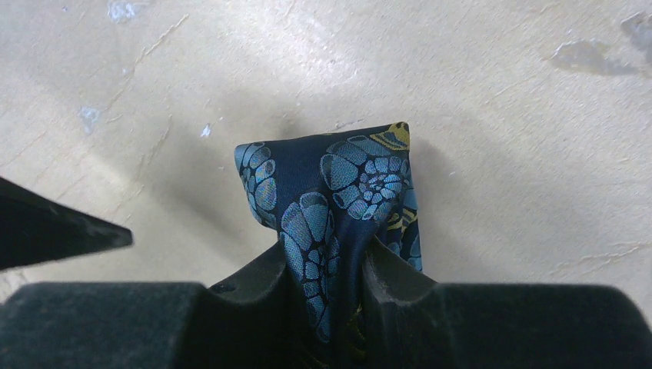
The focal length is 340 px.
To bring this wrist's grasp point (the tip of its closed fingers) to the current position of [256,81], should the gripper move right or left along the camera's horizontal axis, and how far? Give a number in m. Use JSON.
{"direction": "left", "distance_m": 0.040}

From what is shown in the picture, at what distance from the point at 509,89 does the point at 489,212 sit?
2.34 inches

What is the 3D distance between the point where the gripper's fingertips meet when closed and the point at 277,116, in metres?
0.071

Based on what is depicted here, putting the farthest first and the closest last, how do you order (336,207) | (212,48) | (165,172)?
(165,172) > (212,48) > (336,207)

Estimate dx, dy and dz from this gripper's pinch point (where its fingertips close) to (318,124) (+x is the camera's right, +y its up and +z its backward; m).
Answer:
(-0.006, 0.050, -0.029)

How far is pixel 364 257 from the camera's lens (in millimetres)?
98

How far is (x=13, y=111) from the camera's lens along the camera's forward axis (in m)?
0.226

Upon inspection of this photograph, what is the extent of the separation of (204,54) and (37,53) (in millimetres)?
122

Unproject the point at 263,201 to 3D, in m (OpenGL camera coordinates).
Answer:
(-0.022, -0.004, -0.106)

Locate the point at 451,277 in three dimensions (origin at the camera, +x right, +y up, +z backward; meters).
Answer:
(0.063, -0.046, -0.176)

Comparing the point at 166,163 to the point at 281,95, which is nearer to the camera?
the point at 281,95

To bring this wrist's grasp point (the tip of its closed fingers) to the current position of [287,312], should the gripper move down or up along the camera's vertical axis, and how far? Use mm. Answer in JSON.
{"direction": "down", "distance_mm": 17}

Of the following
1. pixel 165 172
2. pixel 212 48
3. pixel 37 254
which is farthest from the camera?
pixel 165 172

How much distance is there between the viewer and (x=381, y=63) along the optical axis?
166mm

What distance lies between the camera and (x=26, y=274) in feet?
0.821

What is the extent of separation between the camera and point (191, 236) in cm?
20.9

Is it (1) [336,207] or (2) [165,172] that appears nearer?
(1) [336,207]

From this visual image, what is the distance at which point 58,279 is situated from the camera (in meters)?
0.243

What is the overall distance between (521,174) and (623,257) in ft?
0.199

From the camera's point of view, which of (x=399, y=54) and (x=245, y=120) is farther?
(x=245, y=120)

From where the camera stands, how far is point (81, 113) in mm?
213

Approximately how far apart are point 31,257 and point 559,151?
9.63 inches

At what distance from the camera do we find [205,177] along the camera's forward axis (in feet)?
0.655

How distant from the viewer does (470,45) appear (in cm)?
15.6

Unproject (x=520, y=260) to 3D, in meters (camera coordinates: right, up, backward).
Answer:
(0.095, -0.036, -0.167)

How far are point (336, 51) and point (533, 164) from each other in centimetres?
11.1
